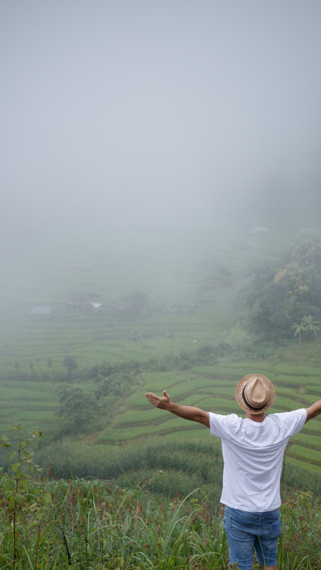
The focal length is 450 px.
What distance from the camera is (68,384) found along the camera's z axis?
46045mm

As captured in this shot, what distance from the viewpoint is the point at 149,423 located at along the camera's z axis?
124 feet

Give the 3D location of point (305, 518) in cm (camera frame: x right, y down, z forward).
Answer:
(167, 271, 492)

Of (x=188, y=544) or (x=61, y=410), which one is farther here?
(x=61, y=410)

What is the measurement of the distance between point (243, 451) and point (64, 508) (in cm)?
192

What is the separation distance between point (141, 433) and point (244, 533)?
35253 millimetres

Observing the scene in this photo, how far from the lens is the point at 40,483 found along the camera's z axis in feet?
12.7

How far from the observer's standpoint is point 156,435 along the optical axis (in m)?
35.6

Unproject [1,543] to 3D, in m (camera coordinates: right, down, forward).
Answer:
(-1.10, 1.80, 3.05)

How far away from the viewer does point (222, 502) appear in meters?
3.10

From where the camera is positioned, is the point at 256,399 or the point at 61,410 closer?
the point at 256,399

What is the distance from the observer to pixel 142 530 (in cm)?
349

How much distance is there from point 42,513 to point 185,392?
40.7m

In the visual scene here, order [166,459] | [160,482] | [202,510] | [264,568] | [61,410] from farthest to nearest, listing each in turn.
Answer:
[61,410], [166,459], [160,482], [202,510], [264,568]

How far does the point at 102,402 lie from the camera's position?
42978mm

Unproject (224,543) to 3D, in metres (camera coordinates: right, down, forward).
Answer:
(0.48, 1.94, 3.22)

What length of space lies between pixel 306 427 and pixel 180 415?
34.1 meters

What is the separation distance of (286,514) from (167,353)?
48913mm

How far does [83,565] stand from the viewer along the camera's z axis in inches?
111

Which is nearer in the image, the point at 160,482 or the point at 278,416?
the point at 278,416

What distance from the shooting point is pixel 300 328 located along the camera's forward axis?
49.2 meters

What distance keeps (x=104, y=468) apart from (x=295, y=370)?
23.1 m

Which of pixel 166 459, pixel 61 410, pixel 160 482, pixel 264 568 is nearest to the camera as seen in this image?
pixel 264 568
